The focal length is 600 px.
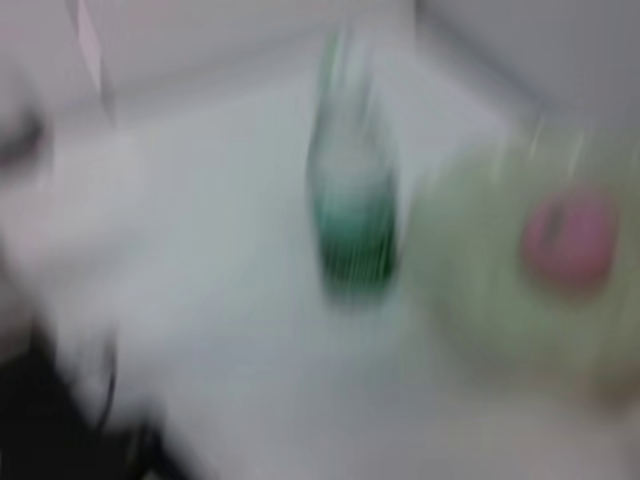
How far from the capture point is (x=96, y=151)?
2.260ft

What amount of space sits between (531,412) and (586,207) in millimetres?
149

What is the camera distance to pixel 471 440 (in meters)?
0.37

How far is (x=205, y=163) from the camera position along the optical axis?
0.64 meters

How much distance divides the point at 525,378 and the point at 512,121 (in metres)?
0.30

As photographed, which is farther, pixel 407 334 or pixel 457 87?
pixel 457 87

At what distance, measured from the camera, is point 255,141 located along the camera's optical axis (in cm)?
65.7

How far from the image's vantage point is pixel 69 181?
0.65 m

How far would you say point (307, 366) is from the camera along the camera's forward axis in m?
0.43

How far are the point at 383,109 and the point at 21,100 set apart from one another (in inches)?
16.26

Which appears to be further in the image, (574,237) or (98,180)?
(98,180)

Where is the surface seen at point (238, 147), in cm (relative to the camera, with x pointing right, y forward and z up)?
(-9.5, 65.4, 10.2)

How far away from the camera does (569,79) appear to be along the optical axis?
1.795 ft

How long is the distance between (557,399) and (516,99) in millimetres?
357

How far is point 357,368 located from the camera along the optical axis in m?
0.42

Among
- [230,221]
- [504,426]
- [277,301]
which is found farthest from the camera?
[230,221]

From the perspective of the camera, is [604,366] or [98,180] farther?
[98,180]

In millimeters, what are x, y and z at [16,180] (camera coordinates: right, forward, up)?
(-339, 670, 67)

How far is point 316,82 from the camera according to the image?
72.9 cm

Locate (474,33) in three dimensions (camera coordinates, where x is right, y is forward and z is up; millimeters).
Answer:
(165, 683, 233)

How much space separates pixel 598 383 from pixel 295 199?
0.997ft

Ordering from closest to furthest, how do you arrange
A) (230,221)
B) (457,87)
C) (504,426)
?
(504,426) → (230,221) → (457,87)

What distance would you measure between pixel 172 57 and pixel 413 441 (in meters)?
0.55
